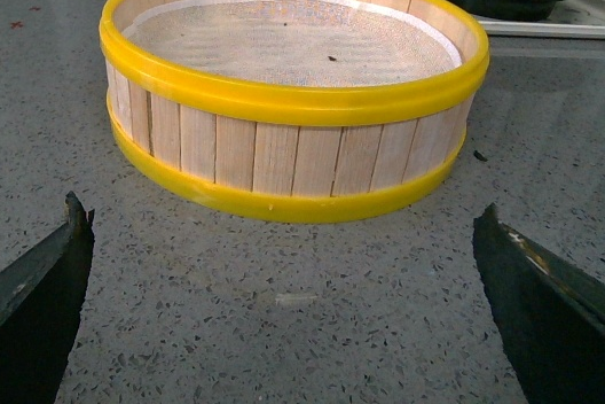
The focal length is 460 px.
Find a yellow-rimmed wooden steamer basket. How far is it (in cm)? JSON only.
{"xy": [250, 148], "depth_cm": 19.3}
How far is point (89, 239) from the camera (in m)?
0.096
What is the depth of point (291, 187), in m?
0.200
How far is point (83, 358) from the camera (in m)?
0.151
